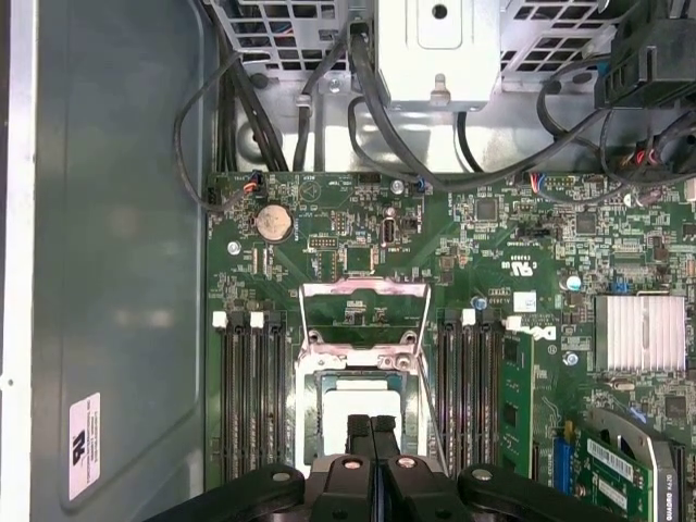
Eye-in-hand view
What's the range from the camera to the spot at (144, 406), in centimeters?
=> Its depth is about 18.1 centimeters.
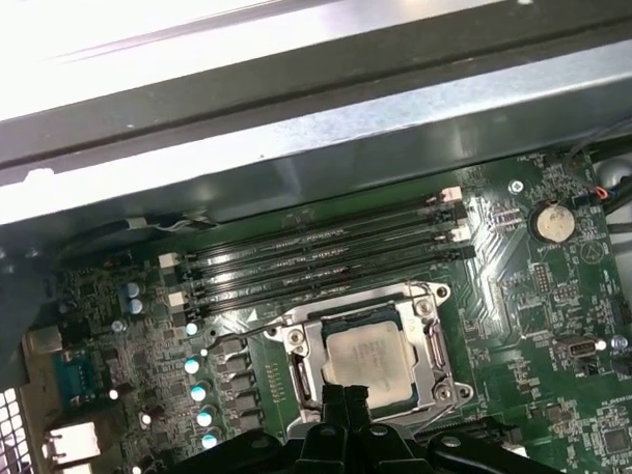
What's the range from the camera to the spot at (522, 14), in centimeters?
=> Its depth is about 7.4 centimeters.
